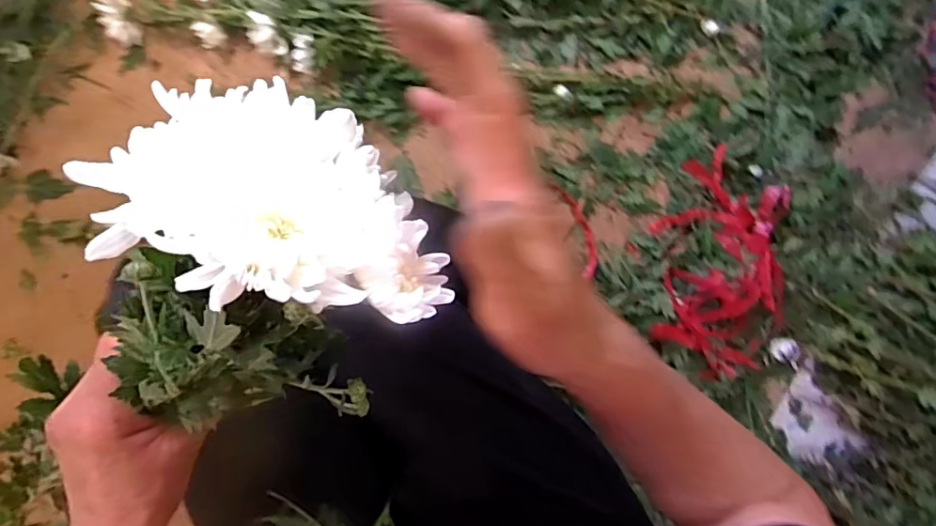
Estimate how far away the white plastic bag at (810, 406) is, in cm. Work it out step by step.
Edges: (768, 346), (846, 464)
Physical size ≈ 21.7 cm
Apparent size = √((846 − 768)² + (464 − 346)²) = 141 px
Focal length ≈ 530 px
Depth = focal length × physical size ÷ apparent size = 530 × 21.7 ÷ 141 = 81.6 cm
